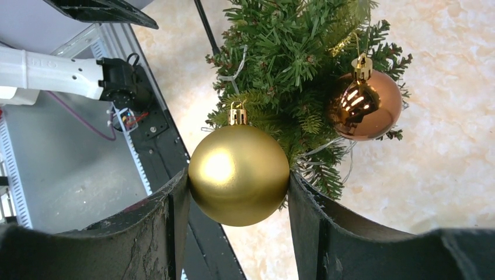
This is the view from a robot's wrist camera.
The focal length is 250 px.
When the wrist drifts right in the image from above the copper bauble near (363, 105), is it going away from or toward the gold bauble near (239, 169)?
Away from
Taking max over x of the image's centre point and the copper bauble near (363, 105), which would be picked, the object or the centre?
The object
